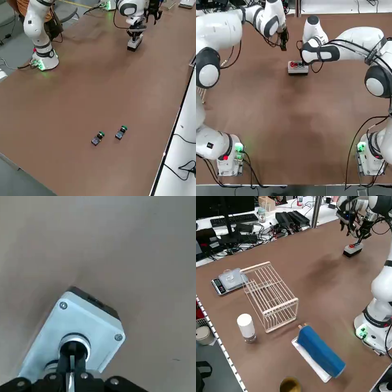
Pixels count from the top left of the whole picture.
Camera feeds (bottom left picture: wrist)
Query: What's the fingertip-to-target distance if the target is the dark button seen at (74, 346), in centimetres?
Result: 1.2 centimetres
